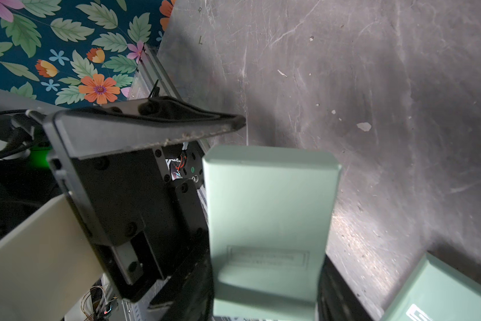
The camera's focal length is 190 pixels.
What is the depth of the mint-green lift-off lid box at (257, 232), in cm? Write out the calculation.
Physical size ≈ 5.2 cm
Opposite edges: (209, 229), (327, 237)
Apparent size = √((327 - 209)² + (237 - 229)²) = 118 px
Distance = focal length · physical size / apparent size = 190 · 5.2 / 118 = 8.4 cm
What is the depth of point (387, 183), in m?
0.189
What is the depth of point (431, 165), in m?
0.170
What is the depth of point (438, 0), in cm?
16.8
